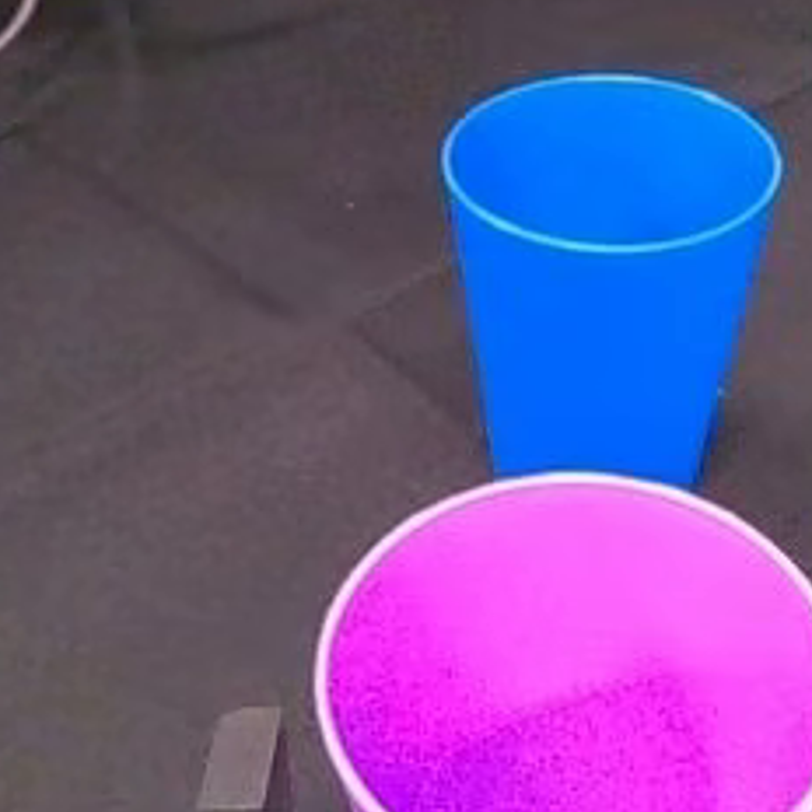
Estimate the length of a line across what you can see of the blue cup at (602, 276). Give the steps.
Physical size ≈ 5.5 cm
Opposite edges: (456, 267), (753, 286)
Size in pixels = √((753 − 456)² + (286 − 267)²) = 298 px
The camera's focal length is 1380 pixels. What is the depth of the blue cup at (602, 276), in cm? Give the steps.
Distance = focal length × physical size ÷ size in pixels = 1380 × 5.5 ÷ 298 = 25.5 cm
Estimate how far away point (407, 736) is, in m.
0.196
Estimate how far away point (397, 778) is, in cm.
19.3
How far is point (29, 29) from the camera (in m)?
0.491
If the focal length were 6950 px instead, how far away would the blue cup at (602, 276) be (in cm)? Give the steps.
Distance = focal length × physical size ÷ size in pixels = 6950 × 5.5 ÷ 298 = 128.3 cm
